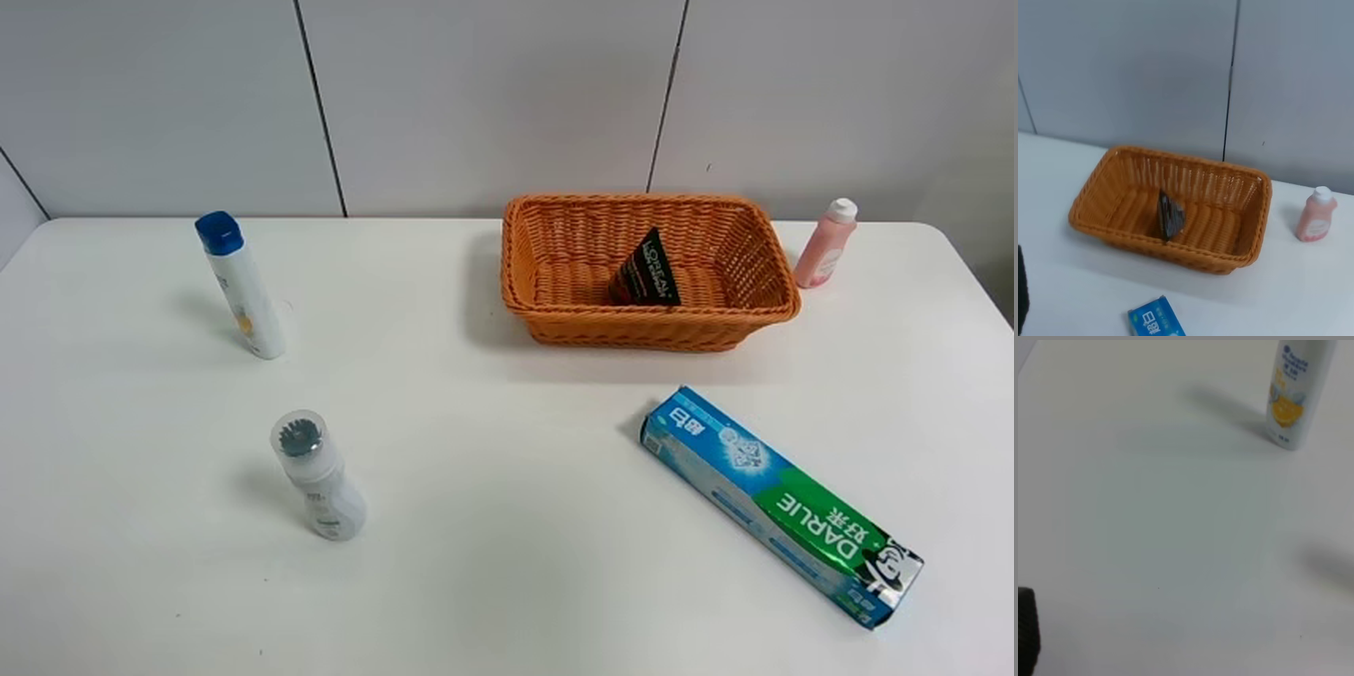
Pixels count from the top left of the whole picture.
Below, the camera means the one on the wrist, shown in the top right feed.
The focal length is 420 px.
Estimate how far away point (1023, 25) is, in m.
0.719
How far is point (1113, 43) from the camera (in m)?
0.699
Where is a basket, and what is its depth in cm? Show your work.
Pixel: (1115, 235)
Edges: (1081, 189), (1264, 227)
Size in pixels = sqrt((1264 - 1081)^2 + (227 - 189)^2) = 187 px
True size ≈ 29.5 cm
Depth = focal length * true size / size in pixels = 420 * 29.5 / 187 = 66.3 cm
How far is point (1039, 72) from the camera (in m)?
0.784
